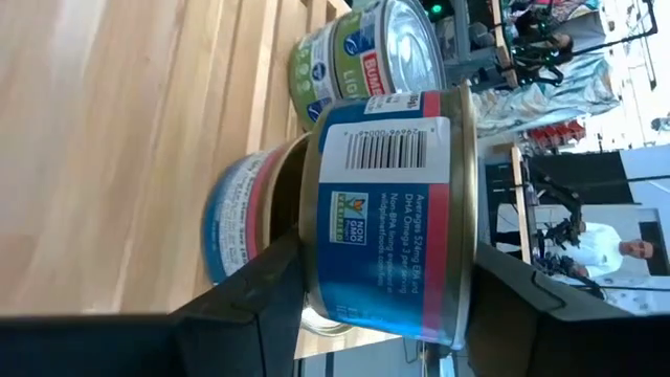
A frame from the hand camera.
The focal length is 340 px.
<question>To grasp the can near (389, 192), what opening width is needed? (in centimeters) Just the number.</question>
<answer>4</answer>
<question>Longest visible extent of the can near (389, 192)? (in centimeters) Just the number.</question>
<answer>7</answer>
